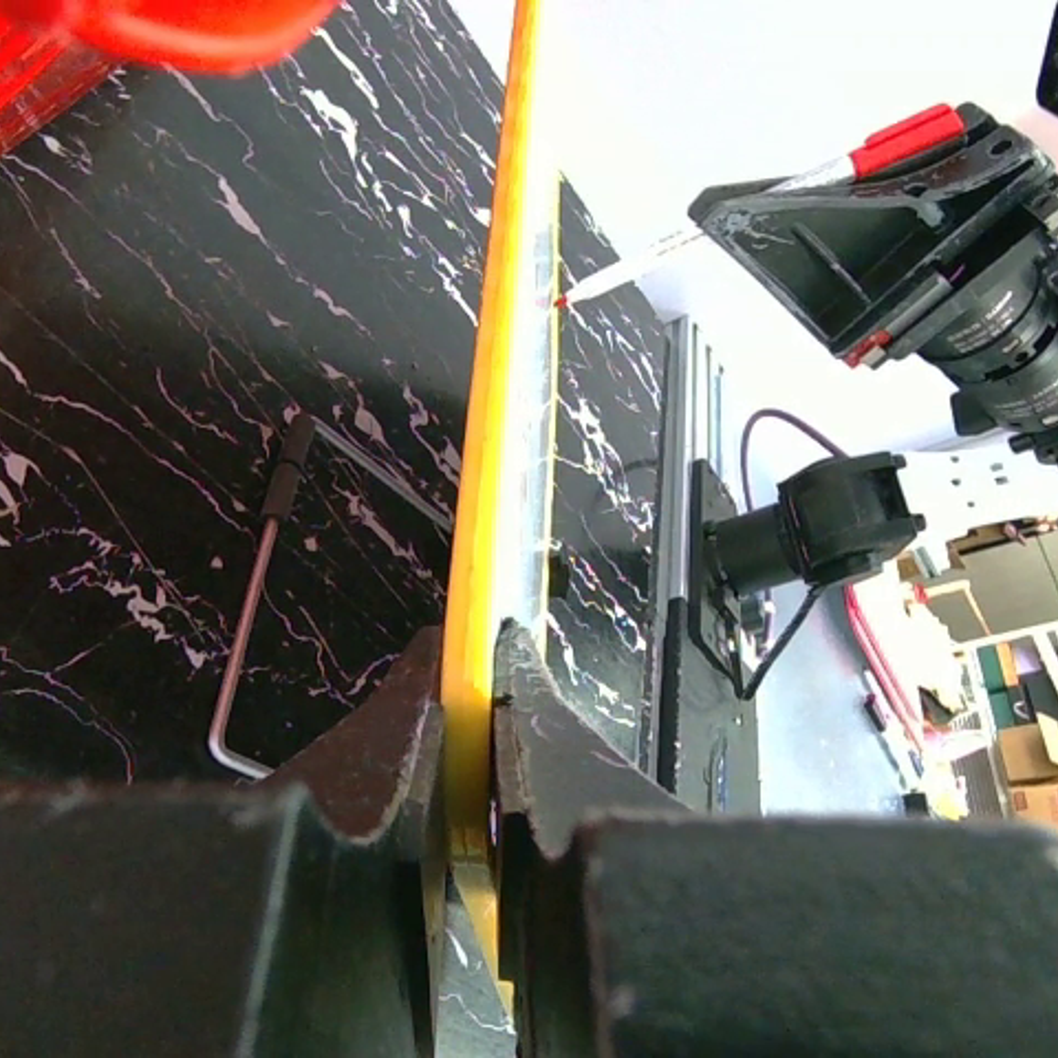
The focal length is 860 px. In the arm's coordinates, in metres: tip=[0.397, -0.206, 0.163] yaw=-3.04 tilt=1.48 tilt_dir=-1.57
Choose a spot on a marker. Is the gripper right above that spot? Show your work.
Marker: pixel (931, 126)
Going straight down, the gripper lands at: (42, 799)
Offset right in the picture ≈ 0.156 m
Offset up in the picture ≈ 0.247 m
Picture right, in the arm's axes = (cos(yaw), sin(yaw)) = (cos(-3.04), sin(-3.04)) = (-0.995, -0.101)
Picture up, in the arm's axes = (-sin(yaw), cos(yaw)) = (0.101, -0.995)
Move = offset right × picture right + offset up × picture up = 0.156 × (-0.995, -0.101) + 0.247 × (0.101, -0.995) = (-0.130, -0.262) m
Goal = tip + move = (0.397, -0.206) + (-0.130, -0.262) = (0.267, -0.468) m
Distance to move = √((-0.130)² + (-0.262)²) = 0.292 m
Lined up (within 0.02 m)? 0.292 ≥ 0.02, so no
